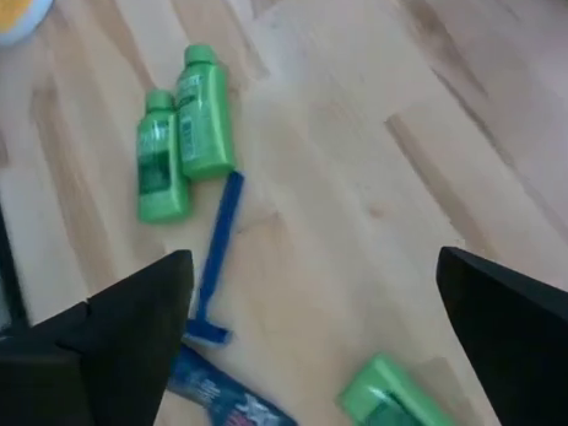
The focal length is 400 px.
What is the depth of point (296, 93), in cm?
28.0
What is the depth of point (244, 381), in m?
0.253
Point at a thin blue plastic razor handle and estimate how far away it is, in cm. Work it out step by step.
Position in the image: (230, 200)
Endpoints: (200, 319), (236, 171)
Apparent size = sqrt((236 - 200)**2 + (319 - 171)**2) = 152 px
Physical size ~ 10.1 cm
Depth = focal length * physical size / apparent size = 400 * 10.1 / 152 = 26.6 cm
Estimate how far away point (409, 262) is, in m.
0.233
